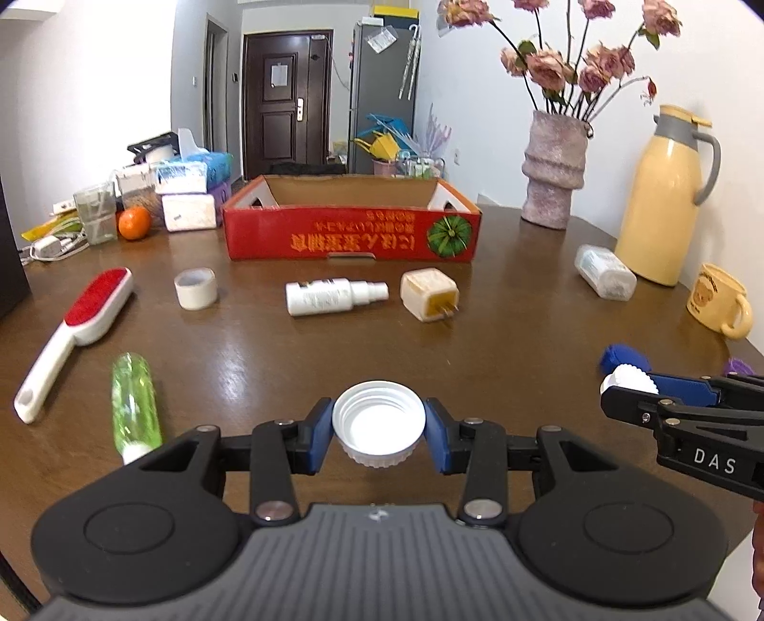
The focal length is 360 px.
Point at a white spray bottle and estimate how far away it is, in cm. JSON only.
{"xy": [330, 296], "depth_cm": 33.0}
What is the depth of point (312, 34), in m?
3.493
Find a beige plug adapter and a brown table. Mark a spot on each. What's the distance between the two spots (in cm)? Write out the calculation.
Beige plug adapter: pixel (430, 294), depth ≈ 32.7 cm
Brown table: pixel (268, 349), depth ≈ 29.1 cm
Offset across the image ≈ 14.9 cm
Depth offset = 32.7 - 29.1 = 3.6 cm
Total distance = √(offset across the image² + depth offset²) = √(14.9² + 3.6²) = 15.3 cm
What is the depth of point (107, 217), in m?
0.488
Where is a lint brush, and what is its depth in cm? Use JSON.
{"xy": [77, 330], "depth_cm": 25.3}
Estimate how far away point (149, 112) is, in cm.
200.1
